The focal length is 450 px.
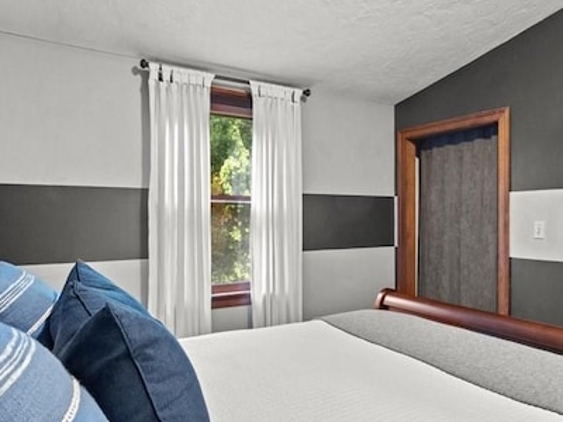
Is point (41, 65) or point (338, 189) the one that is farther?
point (338, 189)

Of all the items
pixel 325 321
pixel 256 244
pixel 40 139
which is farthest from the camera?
pixel 256 244

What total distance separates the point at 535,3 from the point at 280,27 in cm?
159

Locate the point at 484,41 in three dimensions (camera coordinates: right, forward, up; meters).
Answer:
(1.45, 3.10, 1.20)

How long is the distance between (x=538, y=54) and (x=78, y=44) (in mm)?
2931

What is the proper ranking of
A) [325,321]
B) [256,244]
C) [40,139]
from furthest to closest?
[256,244] → [40,139] → [325,321]

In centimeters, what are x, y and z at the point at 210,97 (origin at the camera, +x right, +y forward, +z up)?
(-49, 329, 81)

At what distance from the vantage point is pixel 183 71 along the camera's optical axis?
309 cm

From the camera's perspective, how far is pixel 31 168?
2.77 m

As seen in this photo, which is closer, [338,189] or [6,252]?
[6,252]

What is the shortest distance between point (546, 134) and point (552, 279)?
37.6 inches

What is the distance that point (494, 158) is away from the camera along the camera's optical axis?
130 inches

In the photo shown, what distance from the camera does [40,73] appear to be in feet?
9.16

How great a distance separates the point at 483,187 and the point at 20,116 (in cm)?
314

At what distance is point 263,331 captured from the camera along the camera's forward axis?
223 centimetres

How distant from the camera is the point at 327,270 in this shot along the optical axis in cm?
375

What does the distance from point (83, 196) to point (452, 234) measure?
2.75 meters

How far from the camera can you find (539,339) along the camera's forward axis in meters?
1.76

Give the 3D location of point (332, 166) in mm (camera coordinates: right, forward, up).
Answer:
(444, 3786, 373)

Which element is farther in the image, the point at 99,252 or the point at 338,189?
the point at 338,189

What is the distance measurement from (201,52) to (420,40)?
4.82 feet

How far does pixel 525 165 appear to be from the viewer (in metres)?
2.96

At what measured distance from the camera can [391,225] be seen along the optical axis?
4.06 meters
